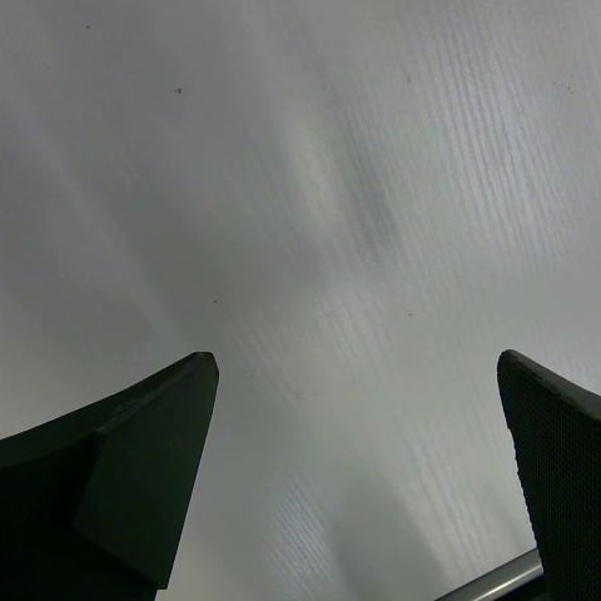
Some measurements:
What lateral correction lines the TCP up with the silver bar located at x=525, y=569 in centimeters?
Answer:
Right 11 cm.
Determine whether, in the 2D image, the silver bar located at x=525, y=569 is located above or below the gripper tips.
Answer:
Below.
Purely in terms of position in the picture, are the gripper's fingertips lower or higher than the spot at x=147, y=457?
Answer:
Higher.
